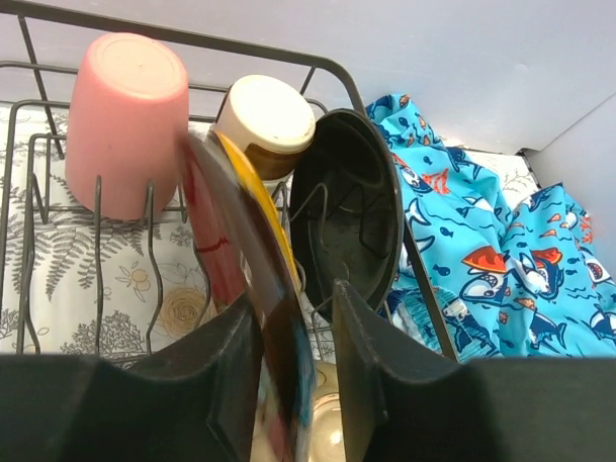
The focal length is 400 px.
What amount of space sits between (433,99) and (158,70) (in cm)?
35.6

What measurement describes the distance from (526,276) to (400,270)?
0.127m

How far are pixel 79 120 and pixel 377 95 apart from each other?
32.1cm

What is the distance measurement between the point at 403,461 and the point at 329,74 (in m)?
0.395

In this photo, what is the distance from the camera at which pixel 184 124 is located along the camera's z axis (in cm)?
24.7

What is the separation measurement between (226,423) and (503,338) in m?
0.359

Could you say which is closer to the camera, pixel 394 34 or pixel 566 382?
pixel 566 382

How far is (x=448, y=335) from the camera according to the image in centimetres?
23.6

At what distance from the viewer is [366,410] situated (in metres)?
0.077

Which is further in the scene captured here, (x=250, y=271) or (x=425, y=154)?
(x=425, y=154)

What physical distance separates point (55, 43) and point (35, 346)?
0.229 meters

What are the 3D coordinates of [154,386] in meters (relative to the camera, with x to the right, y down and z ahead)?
(-0.017, 0.017, 0.043)

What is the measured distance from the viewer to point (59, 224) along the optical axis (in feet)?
0.940

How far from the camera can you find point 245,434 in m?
0.102

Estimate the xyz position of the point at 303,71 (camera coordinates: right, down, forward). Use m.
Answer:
(-0.004, -0.157, 0.392)

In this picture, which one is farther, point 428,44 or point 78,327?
point 428,44

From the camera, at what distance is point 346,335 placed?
0.109 metres

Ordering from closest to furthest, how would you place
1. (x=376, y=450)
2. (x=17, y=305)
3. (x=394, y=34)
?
(x=376, y=450) < (x=17, y=305) < (x=394, y=34)

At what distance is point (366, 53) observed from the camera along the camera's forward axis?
1.297 feet

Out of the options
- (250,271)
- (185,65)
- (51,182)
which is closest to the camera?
(250,271)

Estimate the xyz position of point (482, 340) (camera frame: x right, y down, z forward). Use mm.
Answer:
(138, 86, 311)

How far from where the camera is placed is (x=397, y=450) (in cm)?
6.1

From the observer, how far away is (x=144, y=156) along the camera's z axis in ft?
0.765
